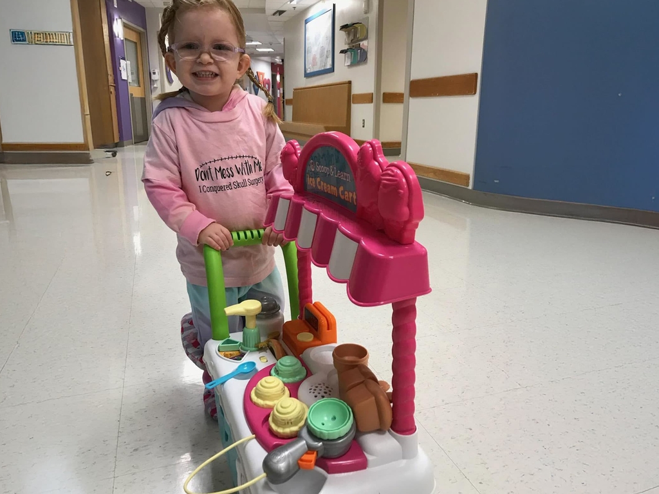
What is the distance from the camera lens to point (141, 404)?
46.6 inches

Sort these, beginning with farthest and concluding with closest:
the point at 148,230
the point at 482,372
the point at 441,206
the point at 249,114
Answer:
the point at 441,206 → the point at 148,230 → the point at 482,372 → the point at 249,114

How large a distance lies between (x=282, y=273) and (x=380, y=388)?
5.19 feet

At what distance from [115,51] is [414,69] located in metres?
5.45

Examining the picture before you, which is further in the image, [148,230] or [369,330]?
[148,230]

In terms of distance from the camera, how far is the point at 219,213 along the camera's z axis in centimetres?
101

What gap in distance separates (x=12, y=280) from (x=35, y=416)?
109 cm

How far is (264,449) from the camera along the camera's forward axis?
634 mm

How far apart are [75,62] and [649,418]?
6.25 metres

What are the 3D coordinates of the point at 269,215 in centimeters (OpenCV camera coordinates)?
(-11, -6, 92)

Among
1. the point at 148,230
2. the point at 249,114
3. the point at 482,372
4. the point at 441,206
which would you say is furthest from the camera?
the point at 441,206

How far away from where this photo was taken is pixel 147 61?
30.8 feet

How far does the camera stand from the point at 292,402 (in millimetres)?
650

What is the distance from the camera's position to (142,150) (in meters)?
7.77

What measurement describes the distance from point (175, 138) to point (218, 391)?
1.64ft

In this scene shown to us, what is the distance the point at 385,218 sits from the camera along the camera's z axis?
1.91 ft

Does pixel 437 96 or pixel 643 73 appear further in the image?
pixel 437 96

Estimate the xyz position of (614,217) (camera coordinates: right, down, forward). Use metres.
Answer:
(1.74, -0.18, 3.09)

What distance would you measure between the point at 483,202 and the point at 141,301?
2603 millimetres

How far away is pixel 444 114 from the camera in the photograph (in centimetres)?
394

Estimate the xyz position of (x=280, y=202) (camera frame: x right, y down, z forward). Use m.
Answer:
(-0.08, -0.08, 0.84)

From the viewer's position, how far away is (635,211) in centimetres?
301

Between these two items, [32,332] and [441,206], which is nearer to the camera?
[32,332]
